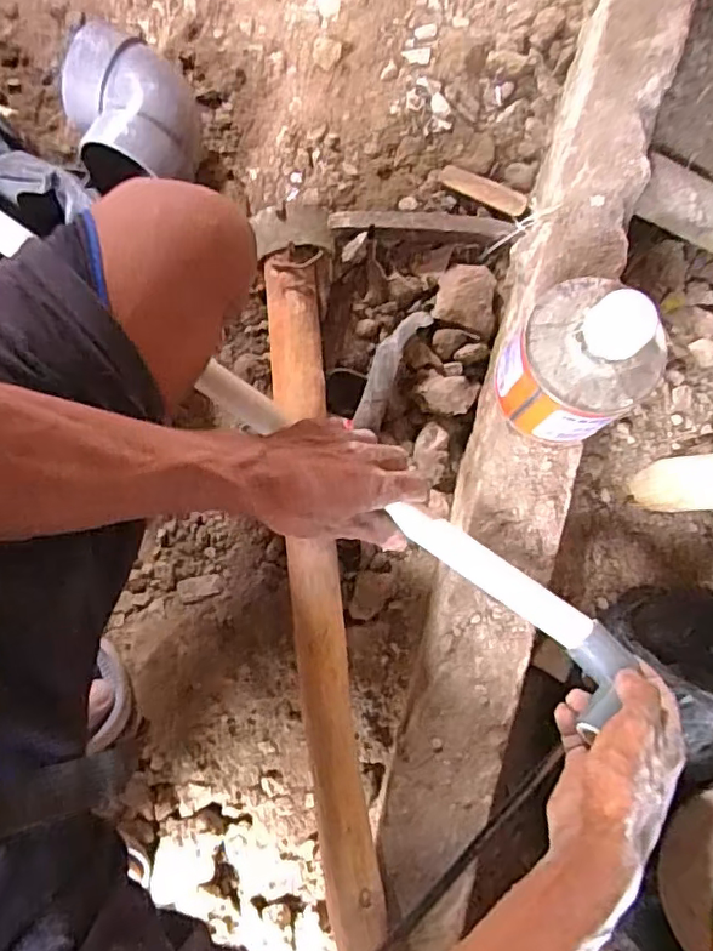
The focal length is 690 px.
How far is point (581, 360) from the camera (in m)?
0.46
